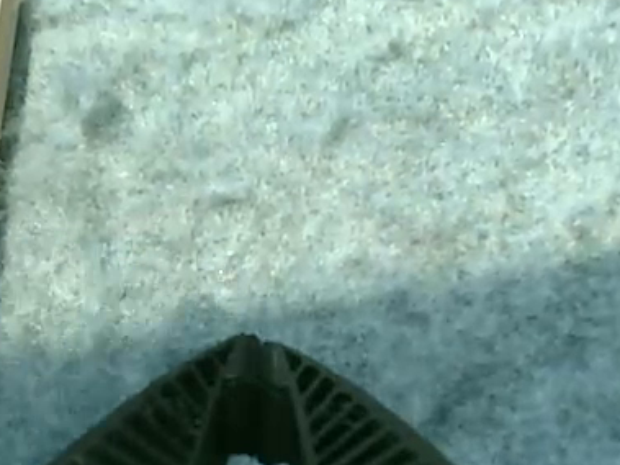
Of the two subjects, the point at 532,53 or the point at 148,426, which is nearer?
the point at 148,426

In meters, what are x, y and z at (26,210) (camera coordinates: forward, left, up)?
(0.161, 0.062, 0.005)

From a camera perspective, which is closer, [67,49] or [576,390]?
[576,390]

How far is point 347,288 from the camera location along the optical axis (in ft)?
0.499

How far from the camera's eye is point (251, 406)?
114 millimetres

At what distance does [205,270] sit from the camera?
155mm

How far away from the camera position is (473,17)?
166 mm

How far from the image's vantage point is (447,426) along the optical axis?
0.144 meters

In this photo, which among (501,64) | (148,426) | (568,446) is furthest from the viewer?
(501,64)

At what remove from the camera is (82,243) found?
15.8 cm

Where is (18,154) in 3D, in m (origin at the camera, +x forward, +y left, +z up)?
(0.164, 0.065, 0.017)

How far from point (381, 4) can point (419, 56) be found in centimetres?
1.6

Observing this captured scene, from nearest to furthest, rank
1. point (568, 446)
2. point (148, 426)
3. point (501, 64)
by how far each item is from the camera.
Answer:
point (148, 426) → point (568, 446) → point (501, 64)

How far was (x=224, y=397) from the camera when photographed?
0.112 m

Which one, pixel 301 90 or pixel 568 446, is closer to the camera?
pixel 568 446

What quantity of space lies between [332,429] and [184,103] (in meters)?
0.089

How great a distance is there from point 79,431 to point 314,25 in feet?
0.331

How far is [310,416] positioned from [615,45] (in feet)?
0.362

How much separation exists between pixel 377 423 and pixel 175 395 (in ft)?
0.101

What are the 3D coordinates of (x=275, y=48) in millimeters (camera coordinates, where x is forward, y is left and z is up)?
(167, 8, 42)

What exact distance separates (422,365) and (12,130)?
0.341ft

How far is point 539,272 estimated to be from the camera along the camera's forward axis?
15.1 cm

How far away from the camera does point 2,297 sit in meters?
0.156
